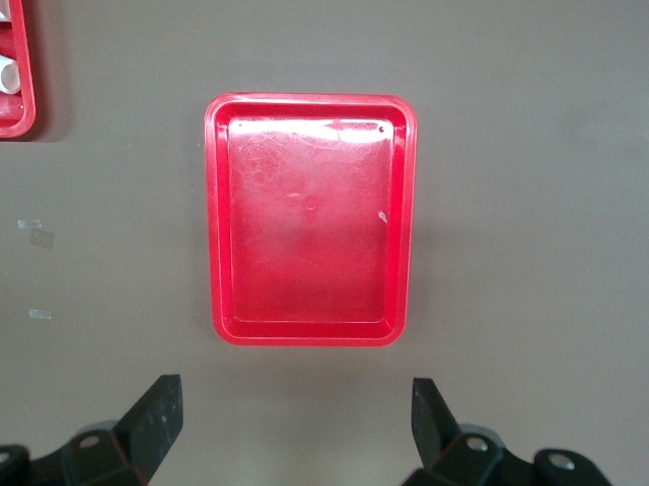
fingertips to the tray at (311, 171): 39.3cm
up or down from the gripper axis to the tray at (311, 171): up
